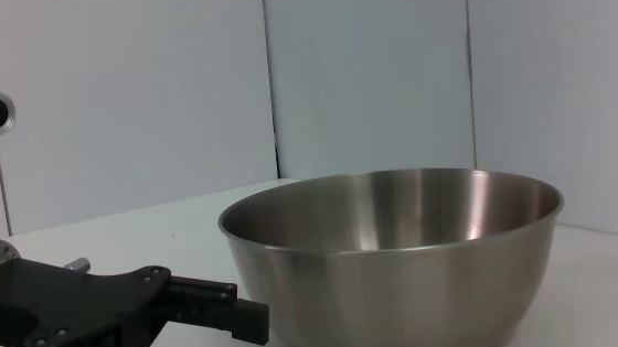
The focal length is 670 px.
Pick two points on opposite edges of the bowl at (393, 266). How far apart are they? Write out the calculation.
Actual size ≈ 18.1 cm
Opposite edges: (243, 280), (547, 260)
Size in pixels = √((547 - 243)² + (280 - 260)²) = 305 px
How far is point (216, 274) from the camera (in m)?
0.621
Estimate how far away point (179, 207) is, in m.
0.936
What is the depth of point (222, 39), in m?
0.990
